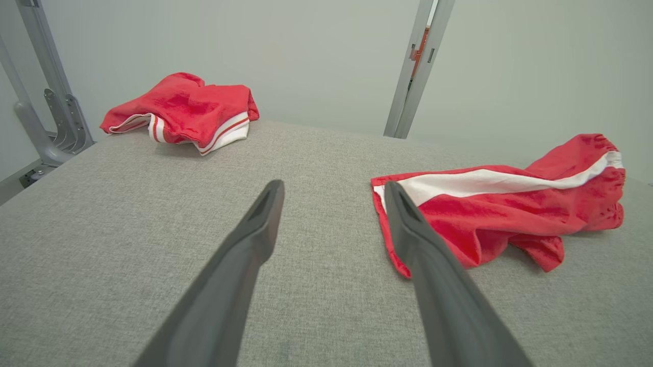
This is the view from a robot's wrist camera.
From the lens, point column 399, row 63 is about 65.3 cm away.
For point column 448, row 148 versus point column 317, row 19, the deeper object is point column 317, row 19.
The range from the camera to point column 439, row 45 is 62.6 cm.
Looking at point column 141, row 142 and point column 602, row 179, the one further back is point column 141, row 142.
